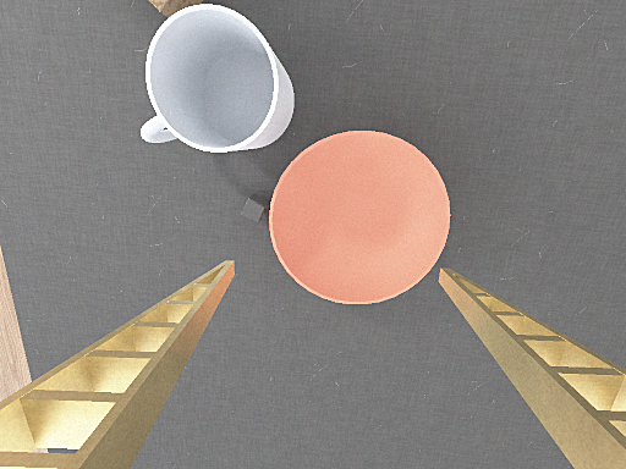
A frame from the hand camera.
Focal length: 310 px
Q: lateral offset of the mug located at [215, 82] from the end effector's fingertips.
A: left by 4.2 inches
B: right by 4.2 inches

A

In the end effector's frame, where vertically is the mug located at [215, 82] compared with the gripper's line of pointing?
A: down by 4.1 inches
B: up by 4.1 inches

B

Is the block located at [256, 208] on the left or right of the gripper as seen in the photo?
A: left
B: right

A

